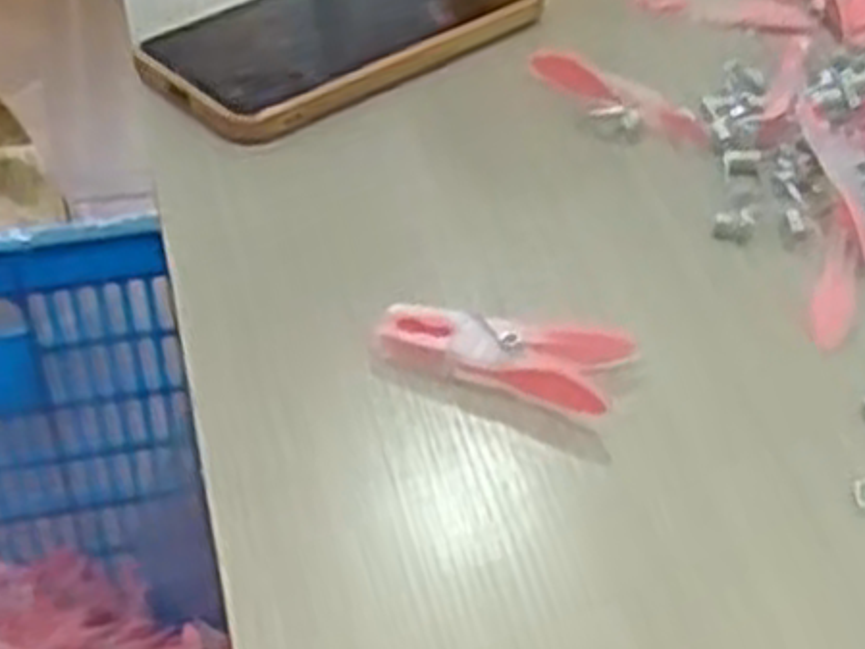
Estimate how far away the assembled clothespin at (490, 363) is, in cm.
44.9
